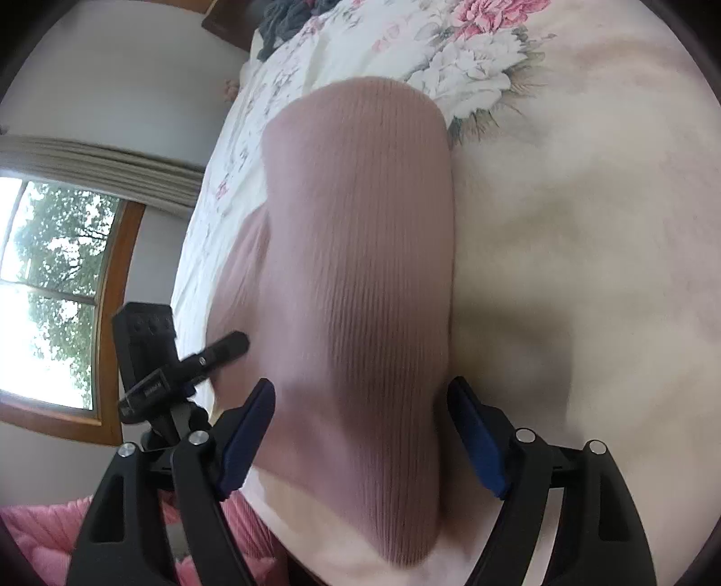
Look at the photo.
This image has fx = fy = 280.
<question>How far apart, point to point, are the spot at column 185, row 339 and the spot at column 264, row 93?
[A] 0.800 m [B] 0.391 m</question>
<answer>A</answer>
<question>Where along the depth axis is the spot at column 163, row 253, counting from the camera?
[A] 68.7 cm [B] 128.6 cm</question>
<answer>B</answer>
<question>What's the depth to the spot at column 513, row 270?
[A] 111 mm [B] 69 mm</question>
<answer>A</answer>
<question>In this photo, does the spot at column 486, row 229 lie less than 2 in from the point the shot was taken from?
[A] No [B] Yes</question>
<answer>A</answer>
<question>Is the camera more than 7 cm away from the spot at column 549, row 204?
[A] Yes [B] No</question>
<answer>A</answer>
